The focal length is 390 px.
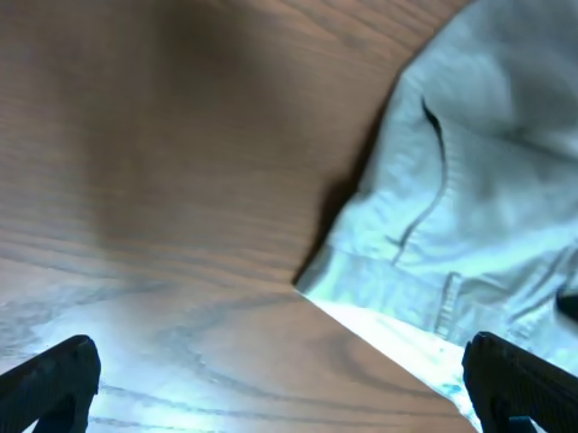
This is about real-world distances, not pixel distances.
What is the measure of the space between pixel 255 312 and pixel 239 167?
95 mm

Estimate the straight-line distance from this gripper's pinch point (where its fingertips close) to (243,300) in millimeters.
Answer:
163

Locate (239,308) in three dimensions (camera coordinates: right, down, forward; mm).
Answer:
(-32, 60, 253)

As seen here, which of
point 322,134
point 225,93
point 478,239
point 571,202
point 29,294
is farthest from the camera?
point 571,202

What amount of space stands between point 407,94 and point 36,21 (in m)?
0.248

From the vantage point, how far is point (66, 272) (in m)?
0.216

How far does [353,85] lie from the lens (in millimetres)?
286

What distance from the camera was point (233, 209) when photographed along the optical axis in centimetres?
25.2

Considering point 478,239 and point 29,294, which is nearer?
point 29,294

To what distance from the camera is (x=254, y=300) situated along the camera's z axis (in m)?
0.257

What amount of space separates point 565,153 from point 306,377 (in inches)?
11.94

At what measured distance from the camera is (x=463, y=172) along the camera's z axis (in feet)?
0.994

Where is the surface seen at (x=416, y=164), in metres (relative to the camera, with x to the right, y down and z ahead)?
(0.093, -0.038, 0.287)

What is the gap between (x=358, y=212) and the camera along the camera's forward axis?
26.7 centimetres

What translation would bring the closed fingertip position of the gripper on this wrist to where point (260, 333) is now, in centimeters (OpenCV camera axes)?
(-1.6, 4.4, 16.3)

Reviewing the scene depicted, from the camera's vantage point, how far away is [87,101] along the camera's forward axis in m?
0.221

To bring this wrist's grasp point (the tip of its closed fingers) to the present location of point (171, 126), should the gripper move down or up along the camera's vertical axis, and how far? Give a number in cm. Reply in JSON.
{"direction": "up", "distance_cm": 8.9}

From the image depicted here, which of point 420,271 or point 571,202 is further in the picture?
point 571,202

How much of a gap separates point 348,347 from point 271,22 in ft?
0.764

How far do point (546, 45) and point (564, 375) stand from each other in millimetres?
389

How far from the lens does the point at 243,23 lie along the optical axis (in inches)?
10.06

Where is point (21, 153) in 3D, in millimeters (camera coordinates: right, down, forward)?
(-146, -34, 208)

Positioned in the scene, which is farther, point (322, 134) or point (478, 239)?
point (478, 239)

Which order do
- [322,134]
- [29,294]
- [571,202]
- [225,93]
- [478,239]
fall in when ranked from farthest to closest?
[571,202]
[478,239]
[322,134]
[225,93]
[29,294]

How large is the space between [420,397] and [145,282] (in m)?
0.228

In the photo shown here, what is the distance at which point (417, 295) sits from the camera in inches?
11.76

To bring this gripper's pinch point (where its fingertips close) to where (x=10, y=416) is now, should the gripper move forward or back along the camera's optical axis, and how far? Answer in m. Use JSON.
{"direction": "back", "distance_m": 0.028}
